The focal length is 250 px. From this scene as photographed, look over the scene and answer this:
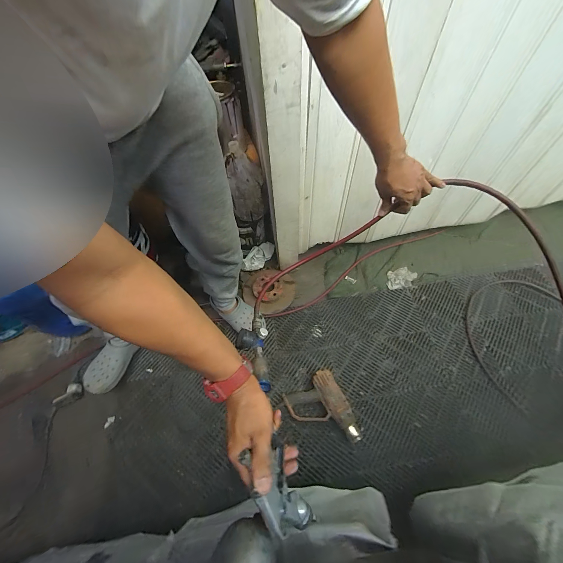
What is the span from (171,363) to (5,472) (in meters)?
0.580

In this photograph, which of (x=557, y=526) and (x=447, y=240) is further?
(x=447, y=240)

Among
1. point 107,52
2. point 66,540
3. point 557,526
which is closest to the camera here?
point 107,52

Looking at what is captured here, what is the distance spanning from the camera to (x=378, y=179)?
1.726 ft

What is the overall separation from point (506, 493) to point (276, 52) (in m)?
0.976

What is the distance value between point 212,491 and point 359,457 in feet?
1.516

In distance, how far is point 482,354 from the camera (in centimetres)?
94.5

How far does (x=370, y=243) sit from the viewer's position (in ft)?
3.950

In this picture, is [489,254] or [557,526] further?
[489,254]

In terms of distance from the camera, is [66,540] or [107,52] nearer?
[107,52]

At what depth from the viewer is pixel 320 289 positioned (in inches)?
44.39

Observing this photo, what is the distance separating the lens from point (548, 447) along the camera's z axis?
0.737m

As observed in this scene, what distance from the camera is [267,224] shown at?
1.113m

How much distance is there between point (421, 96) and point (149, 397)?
1.270 meters

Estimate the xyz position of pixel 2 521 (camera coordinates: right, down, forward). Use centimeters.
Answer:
(-81.9, 70.6, 74.4)

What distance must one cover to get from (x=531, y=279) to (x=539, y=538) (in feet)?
3.469

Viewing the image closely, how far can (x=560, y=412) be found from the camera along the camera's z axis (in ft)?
2.585

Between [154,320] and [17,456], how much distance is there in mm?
1050

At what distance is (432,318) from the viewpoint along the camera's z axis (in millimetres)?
1028

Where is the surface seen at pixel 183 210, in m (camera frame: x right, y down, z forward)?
(-0.222, -0.162, 0.575)

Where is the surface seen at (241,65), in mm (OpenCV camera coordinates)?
(-150, -818, 958)

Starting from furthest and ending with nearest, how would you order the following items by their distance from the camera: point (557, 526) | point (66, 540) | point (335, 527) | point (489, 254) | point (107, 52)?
point (489, 254), point (66, 540), point (335, 527), point (557, 526), point (107, 52)

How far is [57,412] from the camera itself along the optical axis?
0.909 meters
